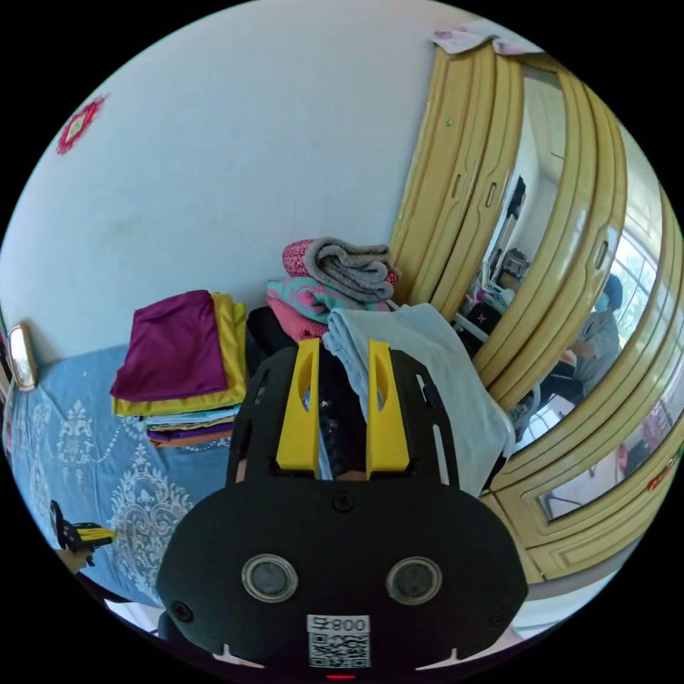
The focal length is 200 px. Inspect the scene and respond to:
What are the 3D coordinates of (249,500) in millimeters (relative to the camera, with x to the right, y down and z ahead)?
(-27, 42, 42)

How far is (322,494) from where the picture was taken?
4.6 centimetres

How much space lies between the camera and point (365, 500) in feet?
0.147

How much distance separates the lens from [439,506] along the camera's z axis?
0.042 meters

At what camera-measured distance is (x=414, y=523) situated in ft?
0.128

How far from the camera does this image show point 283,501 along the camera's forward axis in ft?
0.142

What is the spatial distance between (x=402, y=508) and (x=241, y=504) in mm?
44

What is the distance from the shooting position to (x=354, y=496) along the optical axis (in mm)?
46

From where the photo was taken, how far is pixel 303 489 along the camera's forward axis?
47 mm

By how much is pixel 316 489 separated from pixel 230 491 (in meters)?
0.026

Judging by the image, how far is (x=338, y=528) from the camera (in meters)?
0.039

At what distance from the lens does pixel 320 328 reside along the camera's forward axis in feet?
1.936

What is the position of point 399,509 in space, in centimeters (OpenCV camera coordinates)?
(1.4, 4.3, 4.2)

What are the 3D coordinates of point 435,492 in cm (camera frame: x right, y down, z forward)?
(2.6, 4.2, 4.6)
